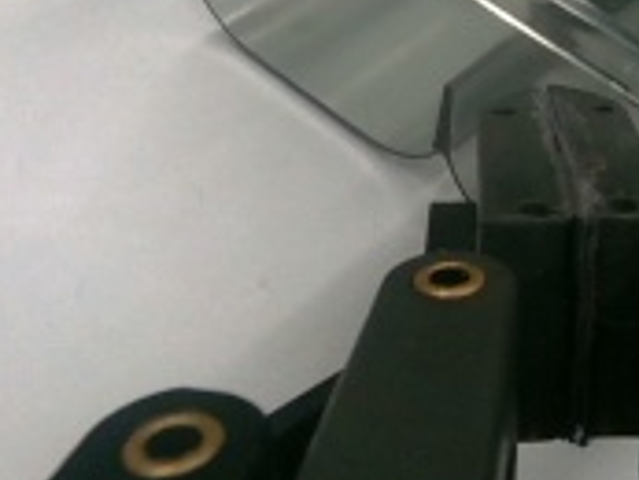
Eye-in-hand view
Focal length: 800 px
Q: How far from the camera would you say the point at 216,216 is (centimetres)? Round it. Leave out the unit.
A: 14
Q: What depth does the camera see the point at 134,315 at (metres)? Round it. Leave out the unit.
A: 0.13
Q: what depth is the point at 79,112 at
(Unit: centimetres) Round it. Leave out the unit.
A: 15
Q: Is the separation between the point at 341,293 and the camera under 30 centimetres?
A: Yep
